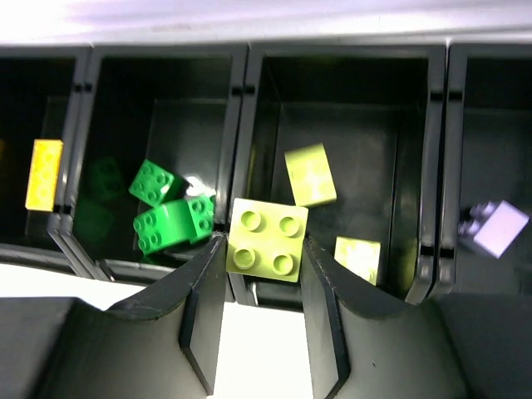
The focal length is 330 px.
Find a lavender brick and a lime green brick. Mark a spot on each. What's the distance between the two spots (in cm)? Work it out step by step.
Lavender brick: at (495, 229), depth ≈ 21.0 cm
Lime green brick: at (266, 239), depth ≈ 13.7 cm
Gap across the image ≈ 14.9 cm
Depth gap = 21.0 - 13.7 = 7.3 cm
Straight-line distance = sqrt(gap across the image^2 + depth gap^2) = sqrt(14.9^2 + 7.3^2) = 16.6 cm
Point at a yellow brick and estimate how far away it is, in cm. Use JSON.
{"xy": [44, 174], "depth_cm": 29.4}
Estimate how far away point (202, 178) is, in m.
0.289
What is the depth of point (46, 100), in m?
0.326
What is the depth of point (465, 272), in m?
0.241
